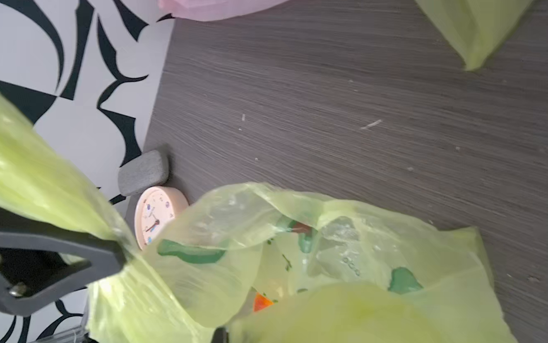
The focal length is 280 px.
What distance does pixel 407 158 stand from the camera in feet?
1.016

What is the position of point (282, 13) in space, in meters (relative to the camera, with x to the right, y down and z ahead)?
(0.008, -0.206, 0.405)

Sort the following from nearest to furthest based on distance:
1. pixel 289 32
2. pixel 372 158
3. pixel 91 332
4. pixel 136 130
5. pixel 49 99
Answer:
pixel 91 332 → pixel 372 158 → pixel 289 32 → pixel 49 99 → pixel 136 130

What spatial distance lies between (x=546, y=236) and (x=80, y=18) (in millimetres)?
675

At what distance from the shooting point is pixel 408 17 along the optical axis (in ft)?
1.052

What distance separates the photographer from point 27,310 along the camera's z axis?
13.1 cm

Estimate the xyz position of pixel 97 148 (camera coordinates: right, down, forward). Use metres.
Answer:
(-0.380, -0.045, 0.554)

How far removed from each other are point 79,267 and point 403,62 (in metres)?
0.337

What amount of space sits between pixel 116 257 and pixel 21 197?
4.4 cm

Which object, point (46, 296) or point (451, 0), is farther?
point (451, 0)

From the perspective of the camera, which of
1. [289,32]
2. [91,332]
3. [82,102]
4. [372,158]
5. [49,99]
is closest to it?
[91,332]

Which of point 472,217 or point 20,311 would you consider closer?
point 20,311

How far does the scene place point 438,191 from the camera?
0.962 feet

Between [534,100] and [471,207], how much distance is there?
0.095 metres

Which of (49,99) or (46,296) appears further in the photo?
(49,99)

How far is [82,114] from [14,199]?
524 mm

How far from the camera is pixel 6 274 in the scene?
0.119 m

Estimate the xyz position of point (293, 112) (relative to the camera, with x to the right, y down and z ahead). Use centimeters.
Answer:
(2.3, -7.4, 38.3)

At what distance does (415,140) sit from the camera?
307mm

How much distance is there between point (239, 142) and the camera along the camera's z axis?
428 millimetres

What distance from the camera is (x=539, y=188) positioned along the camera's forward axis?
0.258 m

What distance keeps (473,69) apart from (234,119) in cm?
29.0

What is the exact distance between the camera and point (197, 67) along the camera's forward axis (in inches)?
19.39
